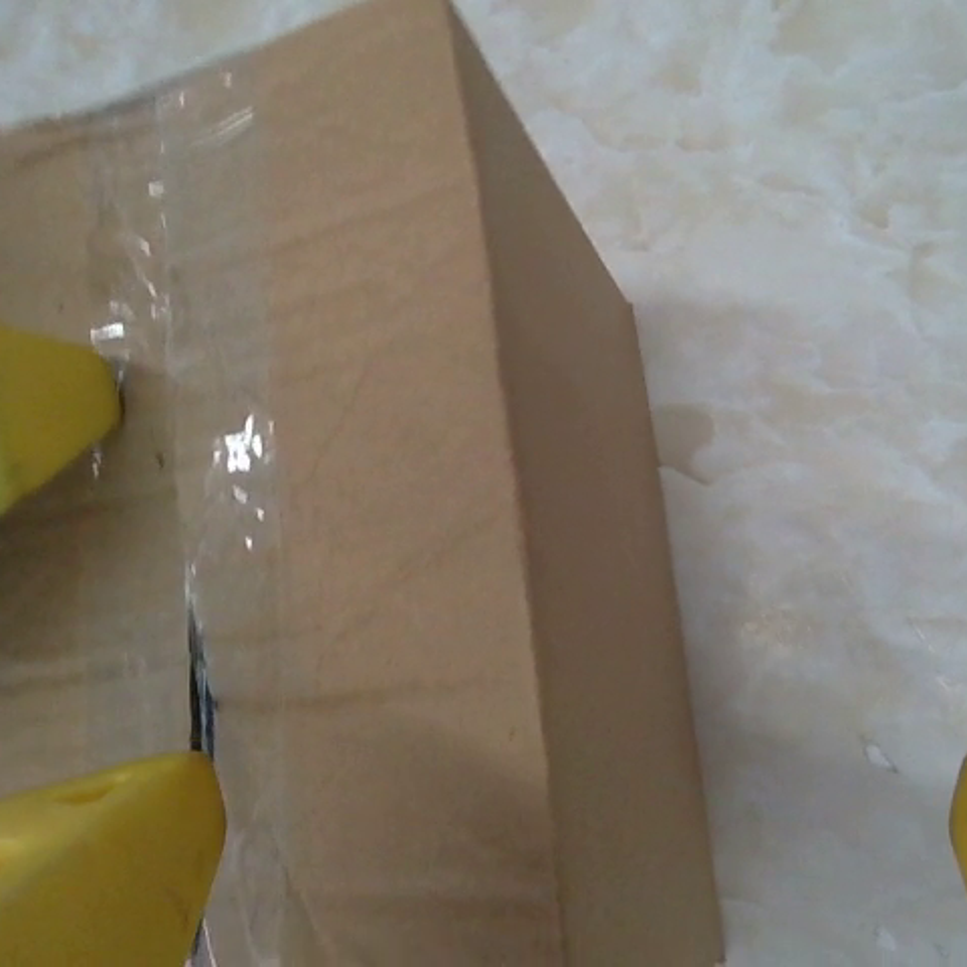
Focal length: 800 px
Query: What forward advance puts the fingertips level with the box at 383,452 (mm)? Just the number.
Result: 52
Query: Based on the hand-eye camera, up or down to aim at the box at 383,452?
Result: up
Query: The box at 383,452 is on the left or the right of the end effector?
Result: left
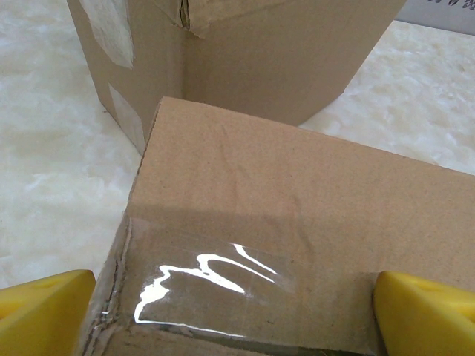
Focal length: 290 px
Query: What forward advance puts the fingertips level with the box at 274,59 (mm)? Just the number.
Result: 100
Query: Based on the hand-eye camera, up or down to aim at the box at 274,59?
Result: up
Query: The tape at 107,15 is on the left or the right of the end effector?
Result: left
